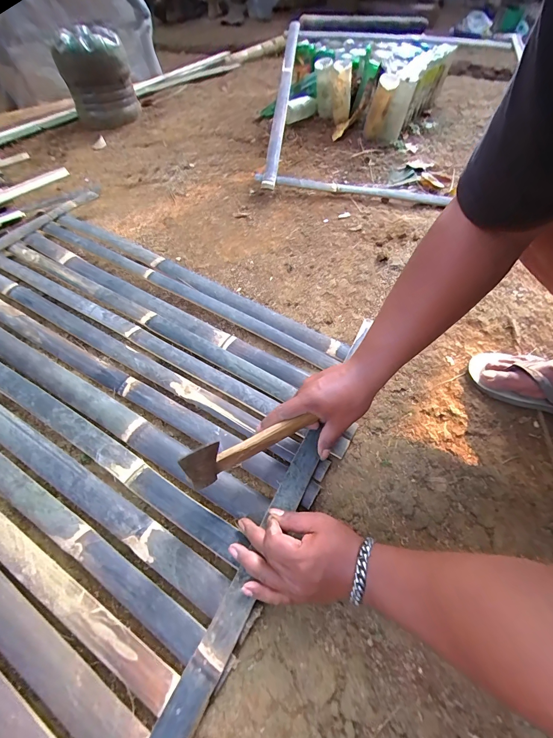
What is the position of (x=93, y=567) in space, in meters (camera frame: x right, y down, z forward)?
(-0.217, 0.235, 0.364)

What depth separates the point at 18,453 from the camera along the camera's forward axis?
442 mm

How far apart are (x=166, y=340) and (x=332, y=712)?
1.765 ft

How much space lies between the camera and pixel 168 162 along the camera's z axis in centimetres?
103.5

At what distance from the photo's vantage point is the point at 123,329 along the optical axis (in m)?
0.58

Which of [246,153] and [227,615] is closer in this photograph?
[227,615]

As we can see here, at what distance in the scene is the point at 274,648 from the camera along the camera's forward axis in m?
0.34

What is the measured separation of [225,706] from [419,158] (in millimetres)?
1388

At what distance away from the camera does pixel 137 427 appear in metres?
0.46

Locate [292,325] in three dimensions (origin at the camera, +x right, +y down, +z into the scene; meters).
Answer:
(0.031, -0.084, 0.593)

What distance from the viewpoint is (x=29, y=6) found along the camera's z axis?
43.84 inches

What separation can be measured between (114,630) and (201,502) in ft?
0.50

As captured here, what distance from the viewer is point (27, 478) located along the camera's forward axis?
425 mm

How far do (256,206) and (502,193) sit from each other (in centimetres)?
71.8

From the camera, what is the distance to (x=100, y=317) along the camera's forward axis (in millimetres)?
593

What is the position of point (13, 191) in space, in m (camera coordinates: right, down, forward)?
(-0.741, -0.499, 0.866)

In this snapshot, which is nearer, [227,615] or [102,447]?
[227,615]

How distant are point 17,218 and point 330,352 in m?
0.84

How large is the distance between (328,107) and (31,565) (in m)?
1.49

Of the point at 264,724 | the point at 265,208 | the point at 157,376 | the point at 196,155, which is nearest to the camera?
the point at 264,724

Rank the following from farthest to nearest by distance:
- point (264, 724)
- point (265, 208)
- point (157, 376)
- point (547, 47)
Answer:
point (265, 208) > point (157, 376) > point (264, 724) > point (547, 47)

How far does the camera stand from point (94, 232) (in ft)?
2.42

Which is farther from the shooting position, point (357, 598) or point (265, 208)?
point (265, 208)
